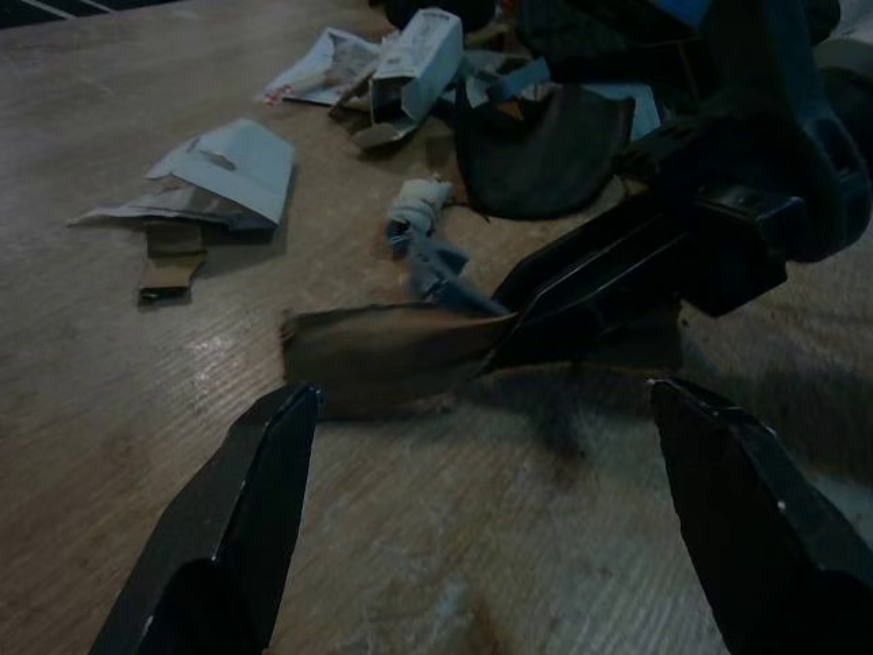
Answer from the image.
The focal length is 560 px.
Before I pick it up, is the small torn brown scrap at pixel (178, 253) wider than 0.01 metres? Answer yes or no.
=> Yes
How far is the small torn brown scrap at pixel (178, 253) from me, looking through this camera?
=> 0.237 metres
